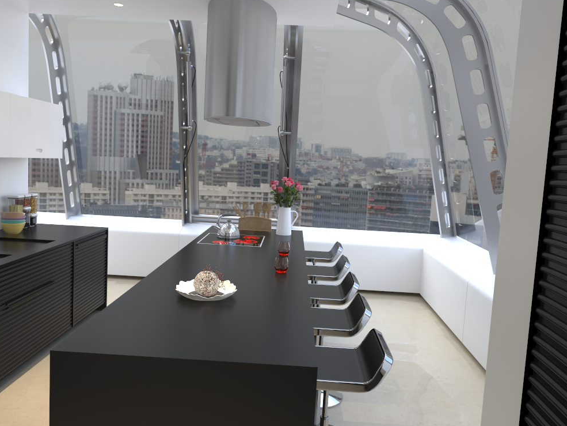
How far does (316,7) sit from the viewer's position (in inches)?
168

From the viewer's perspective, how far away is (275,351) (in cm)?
203

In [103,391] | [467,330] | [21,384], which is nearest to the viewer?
[103,391]

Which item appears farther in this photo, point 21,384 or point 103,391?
point 21,384

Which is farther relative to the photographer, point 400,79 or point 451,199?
point 451,199

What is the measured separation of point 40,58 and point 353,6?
12.6ft

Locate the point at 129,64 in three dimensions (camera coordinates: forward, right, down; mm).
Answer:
(6190, -1868, -1798)

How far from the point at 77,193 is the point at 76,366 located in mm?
5357

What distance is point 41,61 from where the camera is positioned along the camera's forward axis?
6.22 m

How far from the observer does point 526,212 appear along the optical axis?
3.97 ft

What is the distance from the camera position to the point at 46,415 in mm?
3083

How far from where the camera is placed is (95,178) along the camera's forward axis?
6761 millimetres

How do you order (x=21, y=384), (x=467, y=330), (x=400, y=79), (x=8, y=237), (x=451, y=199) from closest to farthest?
(x=21, y=384) → (x=8, y=237) → (x=467, y=330) → (x=400, y=79) → (x=451, y=199)

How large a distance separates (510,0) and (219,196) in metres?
4.19

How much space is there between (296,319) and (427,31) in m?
4.10

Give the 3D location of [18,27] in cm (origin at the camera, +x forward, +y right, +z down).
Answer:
(476, -248, -173)

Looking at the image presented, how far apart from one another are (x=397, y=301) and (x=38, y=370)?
401 cm

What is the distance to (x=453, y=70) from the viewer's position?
4405mm

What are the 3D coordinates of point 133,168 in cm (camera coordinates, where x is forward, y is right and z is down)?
(669, -196, -58)

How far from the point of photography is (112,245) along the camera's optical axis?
6465 mm

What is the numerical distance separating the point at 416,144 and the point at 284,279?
3.79 meters

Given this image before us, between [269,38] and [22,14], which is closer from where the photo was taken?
[269,38]

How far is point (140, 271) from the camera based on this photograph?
6.49 meters
